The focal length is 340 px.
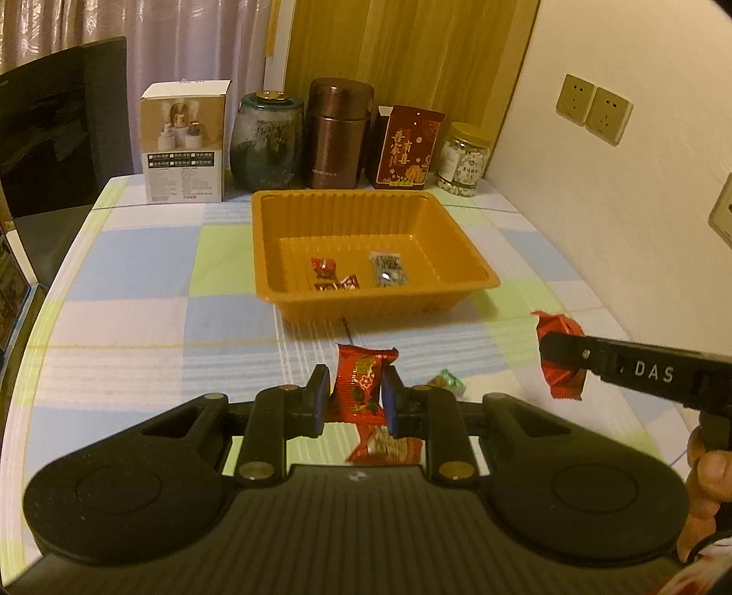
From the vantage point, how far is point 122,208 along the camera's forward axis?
1.488ft

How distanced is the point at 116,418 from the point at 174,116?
0.40 meters

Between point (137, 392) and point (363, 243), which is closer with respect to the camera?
point (137, 392)

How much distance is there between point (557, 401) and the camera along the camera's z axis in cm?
33.2

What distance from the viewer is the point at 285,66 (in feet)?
1.64

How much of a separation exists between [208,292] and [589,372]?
0.49 meters

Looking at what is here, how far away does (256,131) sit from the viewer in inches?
18.52

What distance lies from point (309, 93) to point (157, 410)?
50.4 cm

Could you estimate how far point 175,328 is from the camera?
1.058 ft

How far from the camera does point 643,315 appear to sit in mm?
413

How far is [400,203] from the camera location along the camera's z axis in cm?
49.3

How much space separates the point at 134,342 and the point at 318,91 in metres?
0.45

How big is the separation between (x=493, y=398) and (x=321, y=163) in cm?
53.3

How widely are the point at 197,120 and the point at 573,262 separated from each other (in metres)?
0.69

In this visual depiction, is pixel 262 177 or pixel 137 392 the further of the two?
pixel 262 177

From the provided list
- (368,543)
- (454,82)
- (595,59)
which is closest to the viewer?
(368,543)

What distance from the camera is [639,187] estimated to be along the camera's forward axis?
0.40 m

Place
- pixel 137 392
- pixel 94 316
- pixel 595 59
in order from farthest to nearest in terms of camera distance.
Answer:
1. pixel 595 59
2. pixel 94 316
3. pixel 137 392

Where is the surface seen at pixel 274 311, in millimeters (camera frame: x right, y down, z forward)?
(-91, 25, 370)

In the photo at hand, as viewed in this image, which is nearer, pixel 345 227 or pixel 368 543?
pixel 368 543

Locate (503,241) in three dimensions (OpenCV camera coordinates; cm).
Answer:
(26.2, -8.4, 56.9)

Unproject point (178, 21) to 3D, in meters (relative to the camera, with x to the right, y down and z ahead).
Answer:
(-0.694, -1.037, 0.877)

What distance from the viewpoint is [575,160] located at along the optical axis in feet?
1.70
